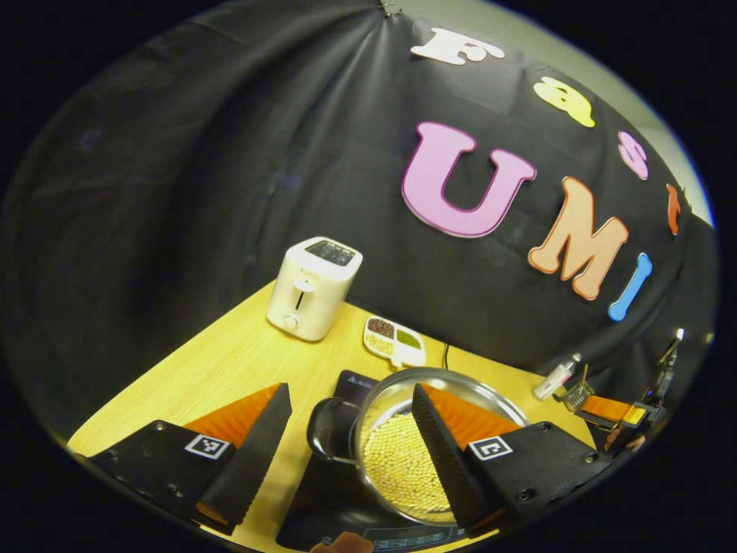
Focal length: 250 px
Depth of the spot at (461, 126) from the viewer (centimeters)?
The depth is 48.0 cm.
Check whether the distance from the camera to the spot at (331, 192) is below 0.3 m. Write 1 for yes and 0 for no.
0
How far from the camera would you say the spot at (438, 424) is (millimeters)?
It's roughly 95 mm from the lens.
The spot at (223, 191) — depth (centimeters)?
Depth: 48.9 cm.
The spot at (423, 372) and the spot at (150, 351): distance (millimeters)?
Looks like 673 mm.
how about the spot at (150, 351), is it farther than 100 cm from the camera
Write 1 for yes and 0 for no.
0
